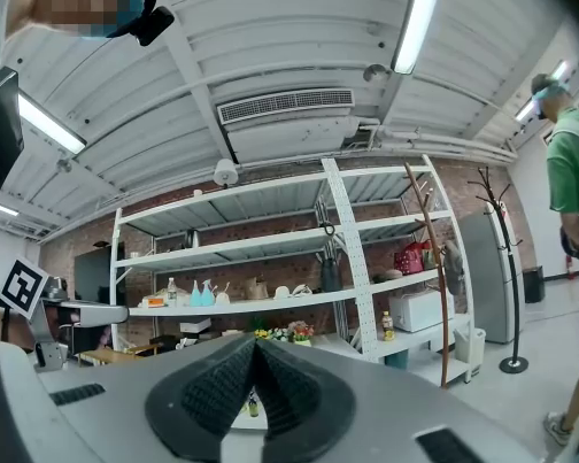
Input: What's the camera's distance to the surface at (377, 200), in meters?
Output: 1.891 m
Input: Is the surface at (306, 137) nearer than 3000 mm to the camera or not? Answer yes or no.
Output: yes
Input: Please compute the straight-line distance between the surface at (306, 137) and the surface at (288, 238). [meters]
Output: 1.239 m
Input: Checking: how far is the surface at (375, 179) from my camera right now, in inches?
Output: 57.5 in
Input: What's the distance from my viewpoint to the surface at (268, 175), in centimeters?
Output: 204.4 cm
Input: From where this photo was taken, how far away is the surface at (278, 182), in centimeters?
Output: 125.8 cm
